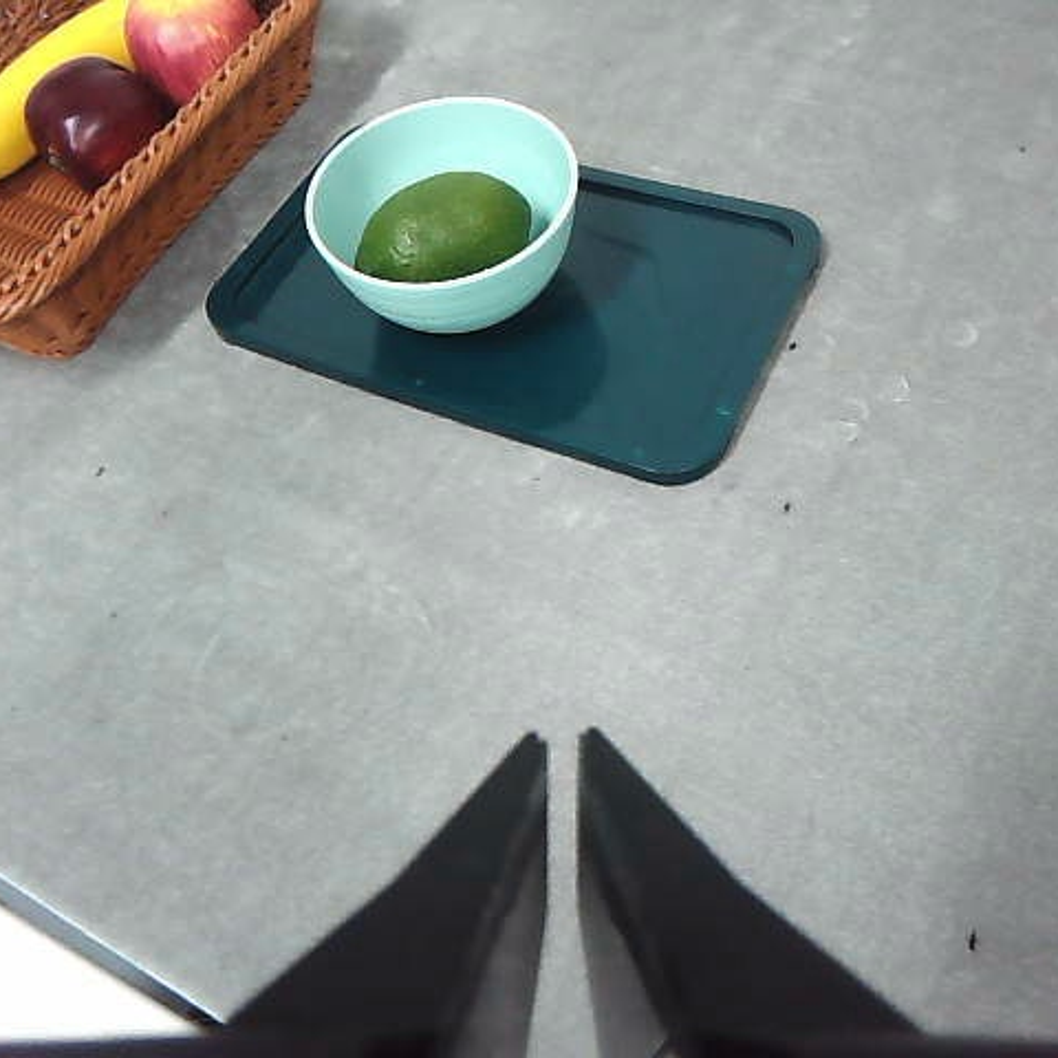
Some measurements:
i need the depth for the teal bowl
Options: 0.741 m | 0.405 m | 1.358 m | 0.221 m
0.405 m
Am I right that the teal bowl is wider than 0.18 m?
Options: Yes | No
No
